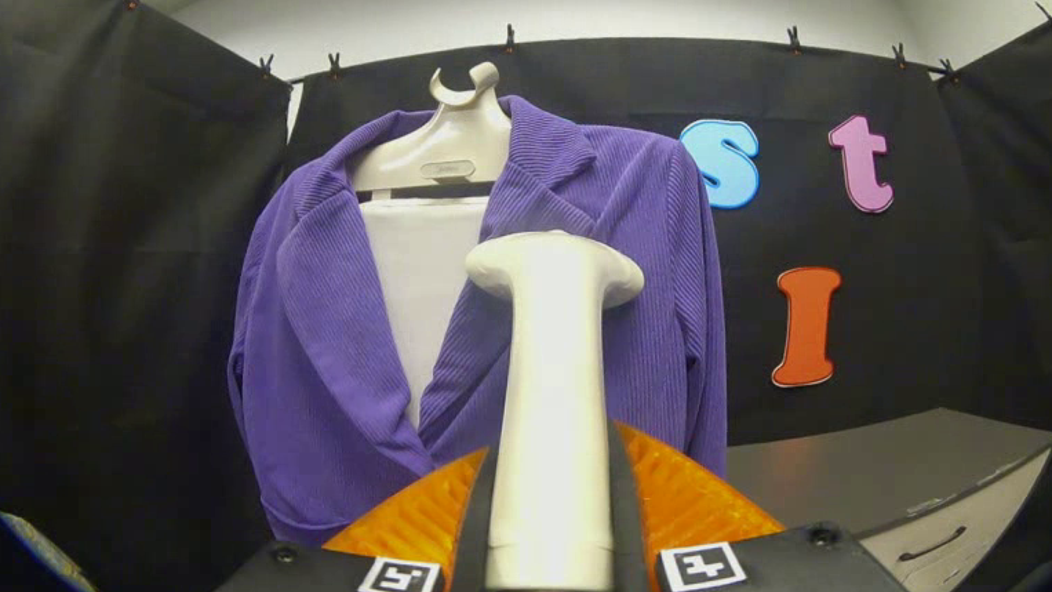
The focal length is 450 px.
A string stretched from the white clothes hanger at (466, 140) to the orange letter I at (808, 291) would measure 90.8 centimetres.
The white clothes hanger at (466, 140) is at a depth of 39.2 centimetres.
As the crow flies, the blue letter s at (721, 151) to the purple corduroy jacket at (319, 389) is 101.4 centimetres.
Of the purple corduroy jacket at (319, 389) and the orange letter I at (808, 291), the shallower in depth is the purple corduroy jacket.
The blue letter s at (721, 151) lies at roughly 101.7 centimetres from the camera.
